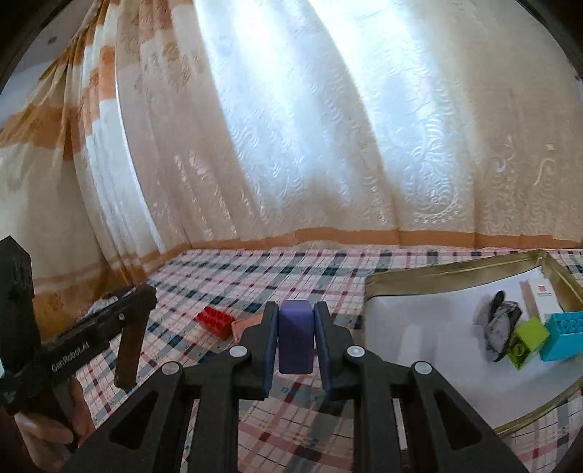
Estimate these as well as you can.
<question>Work out how far the point at (337, 384) is from the camera's viewpoint.</question>
<answer>6.6 cm from the camera.</answer>
<question>From this vantage point, how far off is the point at (125, 117)?</question>
<answer>46.0 cm.</answer>
<question>Is the point at (255, 266) nearer the camera than the point at (399, 310) is? Write 1 for yes and 0 for no.</question>
<answer>0</answer>
<question>What's the z-distance of the point at (371, 344) from the camera?</question>
<answer>20.6 cm or so.</answer>
